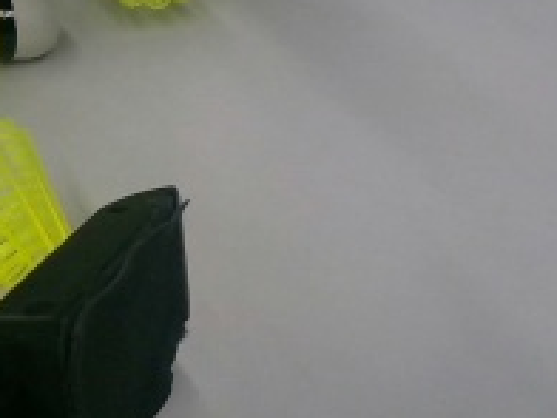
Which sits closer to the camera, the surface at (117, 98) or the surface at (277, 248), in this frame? The surface at (277, 248)
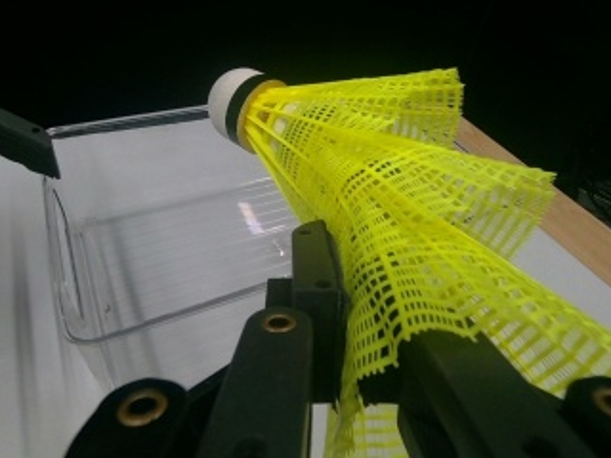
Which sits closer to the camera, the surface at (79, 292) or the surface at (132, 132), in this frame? The surface at (79, 292)
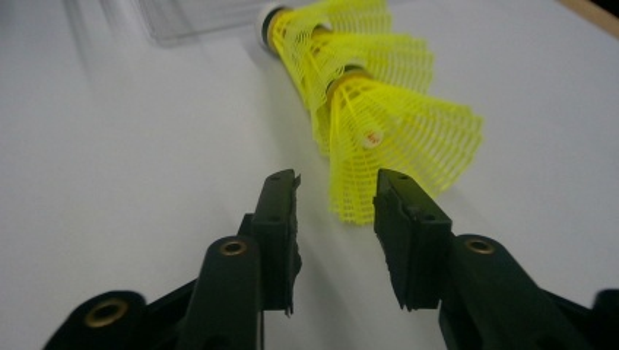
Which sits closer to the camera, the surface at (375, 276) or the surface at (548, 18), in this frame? The surface at (375, 276)
